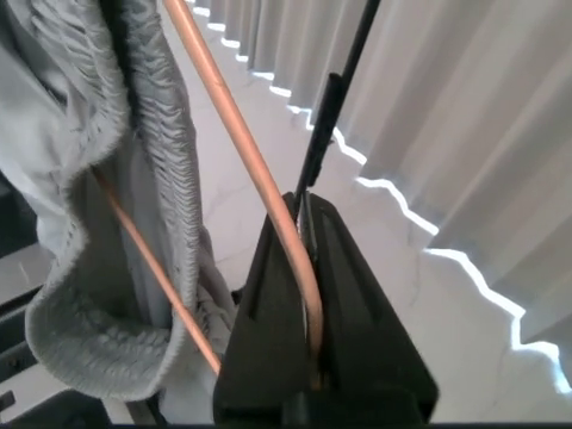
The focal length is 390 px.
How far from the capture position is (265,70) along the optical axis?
2.014m

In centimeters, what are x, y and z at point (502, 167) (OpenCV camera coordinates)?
(66.0, -14.5, 120.7)

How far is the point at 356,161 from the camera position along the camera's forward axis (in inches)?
67.09

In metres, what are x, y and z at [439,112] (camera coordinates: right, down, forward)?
(0.521, -0.349, 1.341)

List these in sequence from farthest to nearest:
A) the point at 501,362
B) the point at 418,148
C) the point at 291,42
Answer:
1. the point at 291,42
2. the point at 418,148
3. the point at 501,362

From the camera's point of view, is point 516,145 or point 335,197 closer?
point 516,145

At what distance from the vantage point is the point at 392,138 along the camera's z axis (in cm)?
150.5

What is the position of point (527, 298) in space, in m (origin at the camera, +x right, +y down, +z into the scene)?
(0.793, 0.277, 1.300)

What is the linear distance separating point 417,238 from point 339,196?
1.120 feet

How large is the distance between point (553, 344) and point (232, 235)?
1.088m

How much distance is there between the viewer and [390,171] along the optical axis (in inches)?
62.75

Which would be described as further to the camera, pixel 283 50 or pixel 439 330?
pixel 283 50

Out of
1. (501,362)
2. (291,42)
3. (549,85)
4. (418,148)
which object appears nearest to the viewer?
(549,85)

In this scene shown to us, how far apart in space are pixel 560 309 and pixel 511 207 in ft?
1.075

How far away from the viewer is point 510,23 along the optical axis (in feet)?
3.463

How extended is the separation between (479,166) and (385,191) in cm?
40.7

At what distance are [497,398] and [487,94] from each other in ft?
2.955

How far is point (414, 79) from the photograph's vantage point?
132.8 cm

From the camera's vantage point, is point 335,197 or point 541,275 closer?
point 541,275

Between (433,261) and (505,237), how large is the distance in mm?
250

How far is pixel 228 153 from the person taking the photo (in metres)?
1.619

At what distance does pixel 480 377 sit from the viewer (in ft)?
3.899

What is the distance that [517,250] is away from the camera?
126.0cm
